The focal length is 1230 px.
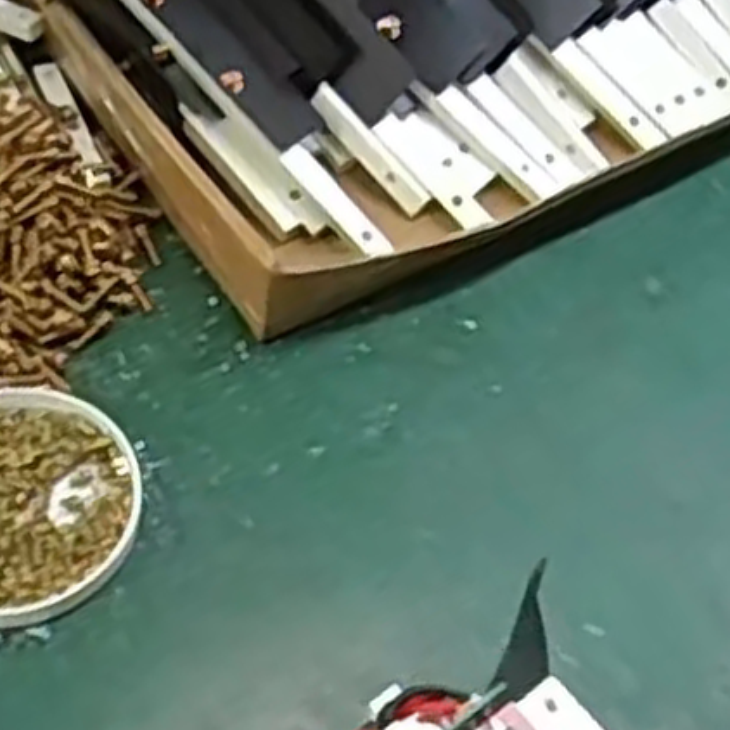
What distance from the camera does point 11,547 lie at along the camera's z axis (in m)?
0.469

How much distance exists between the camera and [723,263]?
59.2 cm

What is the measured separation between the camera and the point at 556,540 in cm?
50.4

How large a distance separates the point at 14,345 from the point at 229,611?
0.488 feet

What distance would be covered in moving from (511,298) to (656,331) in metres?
0.068

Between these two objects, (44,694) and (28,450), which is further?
(28,450)

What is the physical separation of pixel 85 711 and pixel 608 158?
0.357 meters

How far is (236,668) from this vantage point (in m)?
0.458

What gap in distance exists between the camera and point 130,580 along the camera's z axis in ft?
1.545

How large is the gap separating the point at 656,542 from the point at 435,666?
0.112m

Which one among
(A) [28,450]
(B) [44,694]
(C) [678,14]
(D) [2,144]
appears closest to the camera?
(B) [44,694]

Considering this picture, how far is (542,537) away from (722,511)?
80mm

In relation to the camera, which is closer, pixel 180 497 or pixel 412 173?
pixel 180 497

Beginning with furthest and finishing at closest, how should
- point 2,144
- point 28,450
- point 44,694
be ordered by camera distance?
point 2,144, point 28,450, point 44,694

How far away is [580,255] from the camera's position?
23.17 inches

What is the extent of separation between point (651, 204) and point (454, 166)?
0.102 meters

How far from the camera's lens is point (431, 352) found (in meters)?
0.548

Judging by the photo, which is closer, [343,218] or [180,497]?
[180,497]

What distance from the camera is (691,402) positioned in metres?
0.546

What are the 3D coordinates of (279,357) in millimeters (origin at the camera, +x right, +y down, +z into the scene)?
(-38, -3, 541)

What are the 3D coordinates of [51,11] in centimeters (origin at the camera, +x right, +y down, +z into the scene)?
(-15.3, -17.2, 59.6)

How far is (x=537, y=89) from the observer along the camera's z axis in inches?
23.97

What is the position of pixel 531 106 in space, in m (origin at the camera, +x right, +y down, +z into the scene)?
(0.082, -0.127, 0.603)
